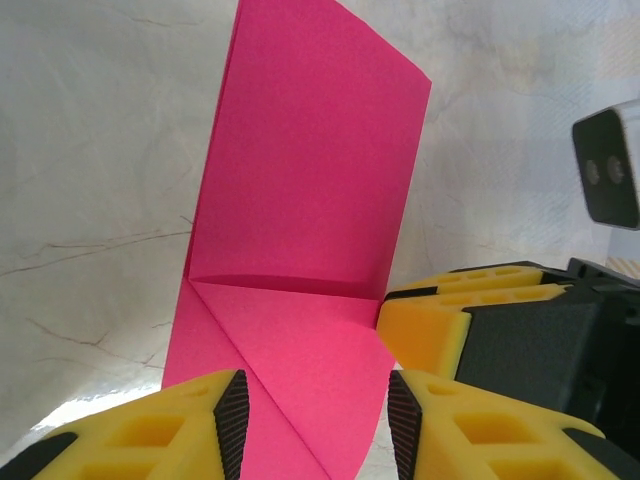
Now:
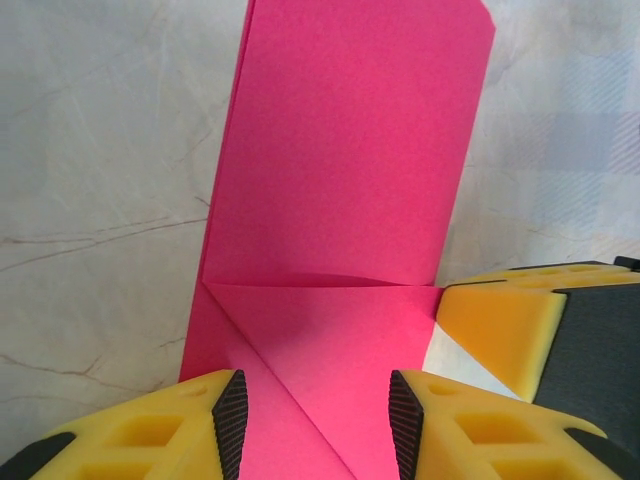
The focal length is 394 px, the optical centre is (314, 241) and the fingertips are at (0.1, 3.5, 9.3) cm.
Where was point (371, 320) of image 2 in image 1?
[327, 318]
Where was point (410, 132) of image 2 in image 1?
[358, 166]
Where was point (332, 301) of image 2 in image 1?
[293, 300]
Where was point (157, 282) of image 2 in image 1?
[151, 278]
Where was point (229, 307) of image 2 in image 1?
[208, 301]
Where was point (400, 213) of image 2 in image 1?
[352, 231]
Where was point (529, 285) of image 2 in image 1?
[449, 300]
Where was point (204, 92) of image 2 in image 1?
[188, 141]
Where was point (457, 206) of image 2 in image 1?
[403, 225]
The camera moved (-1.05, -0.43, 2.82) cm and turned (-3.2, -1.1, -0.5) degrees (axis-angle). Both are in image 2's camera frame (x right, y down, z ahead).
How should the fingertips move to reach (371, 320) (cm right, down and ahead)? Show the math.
In image 1: (327, 318)
Lens distortion: small
With the camera's turn undone = (327, 318) rotated by (3.2, 1.1, 0.5) degrees = (334, 296)
Disparity in x = 334 - 371 = -37 px
Pixels from centre = 334 - 314 = 20 px
Depth = (focal length · move right - pixels from centre · move ahead) / disparity = (394 · (-1.05) - 20 · 2.82) / (-37) = (-413.7 - 56.4) / (-37) = -470.1 / (-37) = 12.7 cm
Right of the camera = (x - centre x) · depth / focal length = (371 - 314) · 12.7 / 394 = 1.8 cm
Down from the camera = (y - centre y) · depth / focal length = (320 - 241) · 12.7 / 394 = 2.5 cm
From the fingertips = (right, down, depth) - fingertips = (1.8, 2.5, 12.7) - (0.1, 3.5, 9.3) = (1.7, -1.0, 3.4) cm
If I closed now, would that point be between the fingertips? no
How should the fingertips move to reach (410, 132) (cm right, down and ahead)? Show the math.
In image 1: (358, 166)
Lens distortion: small
With the camera's turn undone = (358, 166) rotated by (3.2, 1.1, 0.5) degrees = (367, 143)
Disparity in x = 367 - 410 = -43 px
Pixels from centre = 367 - 314 = 53 px
Depth = (focal length · move right - pixels from centre · move ahead) / disparity = (394 · (-1.05) - 53 · 2.82) / (-43) = (-413.7 - 149.46) / (-43) = -563.16 / (-43) = 13.1 cm
Right of the camera = (x - centre x) · depth / focal length = (410 - 314) · 13.1 / 394 = 3.2 cm
Down from the camera = (y - centre y) · depth / focal length = (132 - 241) · 13.1 / 394 = -3.6 cm
From the fingertips = (right, down, depth) - fingertips = (3.2, -3.6, 13.1) - (0.1, 3.5, 9.3) = (3.1, -7.1, 3.8) cm
If I closed now, would that point be between the fingertips? no
